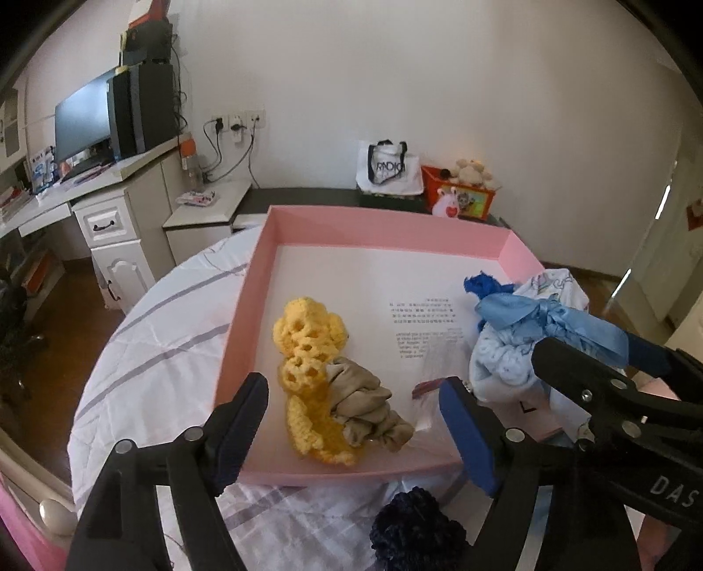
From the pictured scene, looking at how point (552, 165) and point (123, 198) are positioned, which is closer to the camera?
point (123, 198)

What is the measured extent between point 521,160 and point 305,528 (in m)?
1.628

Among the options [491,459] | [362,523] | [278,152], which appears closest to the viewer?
[491,459]

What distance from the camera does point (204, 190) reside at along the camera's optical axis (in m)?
1.156

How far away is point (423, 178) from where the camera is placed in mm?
1150

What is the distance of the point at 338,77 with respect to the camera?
0.854 meters

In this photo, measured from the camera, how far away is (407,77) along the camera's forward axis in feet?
2.804

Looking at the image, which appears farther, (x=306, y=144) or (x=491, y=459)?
(x=306, y=144)

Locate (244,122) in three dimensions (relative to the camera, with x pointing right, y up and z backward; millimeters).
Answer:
(-457, 796, -960)

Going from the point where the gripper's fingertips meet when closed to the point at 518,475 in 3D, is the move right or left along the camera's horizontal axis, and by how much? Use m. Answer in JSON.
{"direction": "right", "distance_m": 0.044}

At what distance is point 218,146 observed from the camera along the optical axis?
1.014m

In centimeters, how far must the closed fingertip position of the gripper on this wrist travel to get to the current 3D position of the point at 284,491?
12.6

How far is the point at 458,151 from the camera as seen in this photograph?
110.3cm

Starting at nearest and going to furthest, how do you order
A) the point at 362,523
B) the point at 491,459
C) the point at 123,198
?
the point at 491,459 < the point at 362,523 < the point at 123,198

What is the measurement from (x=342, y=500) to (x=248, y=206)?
124.6cm

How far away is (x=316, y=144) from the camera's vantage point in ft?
3.516

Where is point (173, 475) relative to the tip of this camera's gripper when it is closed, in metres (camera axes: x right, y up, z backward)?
(-0.044, -0.008, 0.081)

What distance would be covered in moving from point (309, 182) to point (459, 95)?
0.826 metres

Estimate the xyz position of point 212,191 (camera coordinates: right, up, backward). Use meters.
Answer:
(-0.668, 0.556, -1.163)

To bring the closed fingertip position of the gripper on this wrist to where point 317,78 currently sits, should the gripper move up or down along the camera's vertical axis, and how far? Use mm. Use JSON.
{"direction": "up", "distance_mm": 962}

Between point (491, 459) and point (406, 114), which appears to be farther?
point (406, 114)

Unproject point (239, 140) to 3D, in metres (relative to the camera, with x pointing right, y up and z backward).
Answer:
(-0.486, 0.732, -1.013)

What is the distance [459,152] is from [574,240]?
3.898 ft

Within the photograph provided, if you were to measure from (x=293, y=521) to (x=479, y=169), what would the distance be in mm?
1469

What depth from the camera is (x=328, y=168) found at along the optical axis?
1.156m

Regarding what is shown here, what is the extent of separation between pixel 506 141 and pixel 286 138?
106.7cm

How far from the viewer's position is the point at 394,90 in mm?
902
